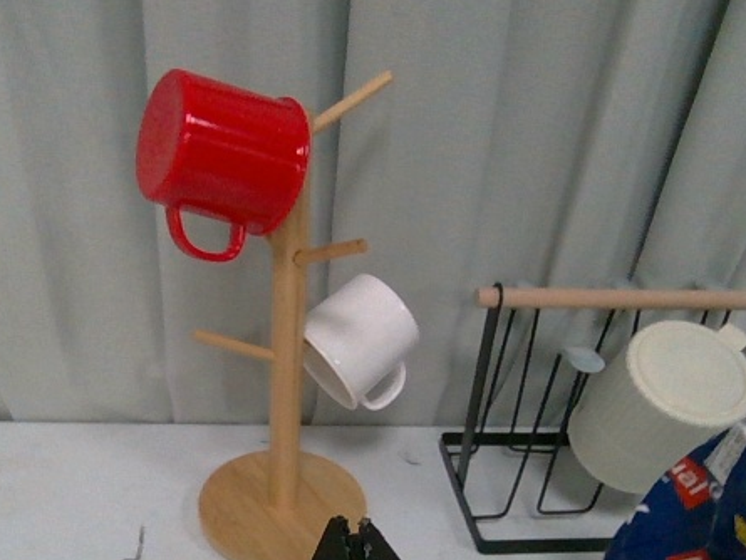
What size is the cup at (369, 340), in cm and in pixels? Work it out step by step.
Actual size ≈ 8.4 cm
Edge pixels: (317, 383), (408, 310)
Apparent size = √((408 − 317)² + (383 − 310)²) = 117 px
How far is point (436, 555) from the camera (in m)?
0.478
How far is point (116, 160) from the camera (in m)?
0.450
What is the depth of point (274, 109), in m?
0.335
